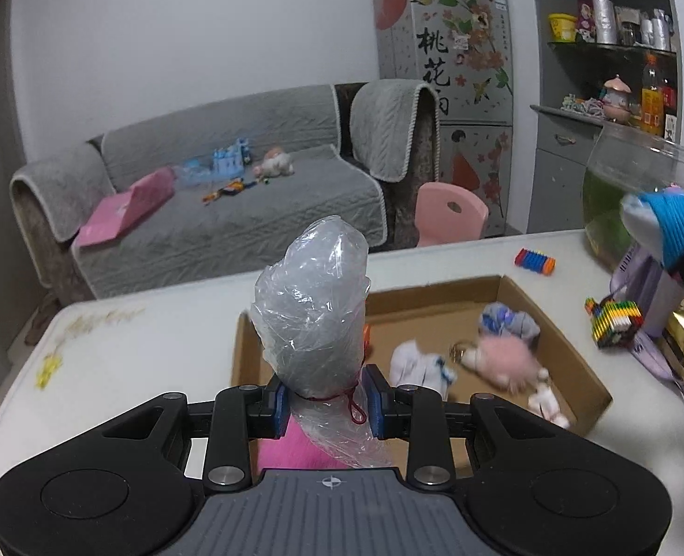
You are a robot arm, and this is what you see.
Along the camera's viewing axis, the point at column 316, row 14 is 139.6 cm out.
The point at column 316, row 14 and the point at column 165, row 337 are 170.8 cm apart.
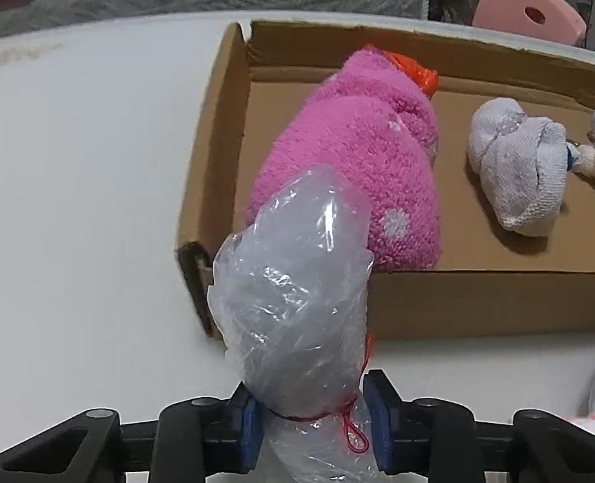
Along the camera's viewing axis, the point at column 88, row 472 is 7.0 cm out.
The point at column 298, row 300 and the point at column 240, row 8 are 107.5 cm apart.
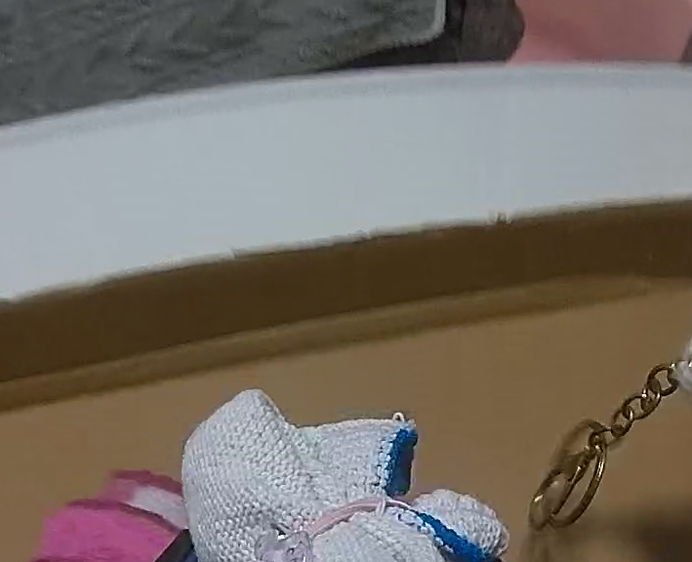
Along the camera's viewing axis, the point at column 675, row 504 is 21.5 cm out.
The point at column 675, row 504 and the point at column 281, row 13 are 91.3 cm apart.
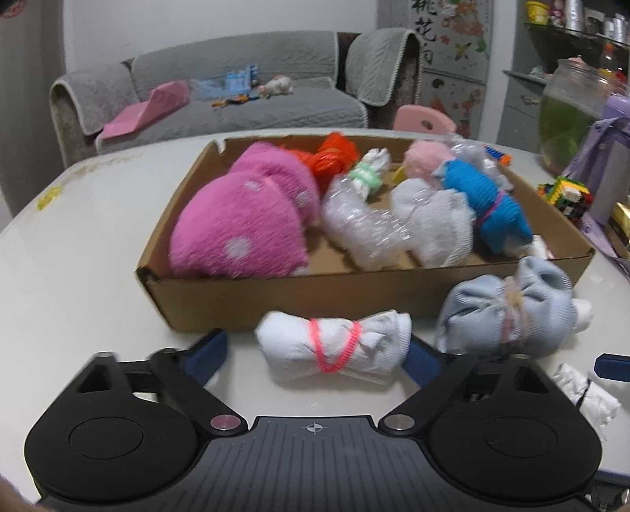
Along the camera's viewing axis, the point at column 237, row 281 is 13.9 cm out.
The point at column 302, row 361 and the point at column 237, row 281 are 4.9 cm apart.
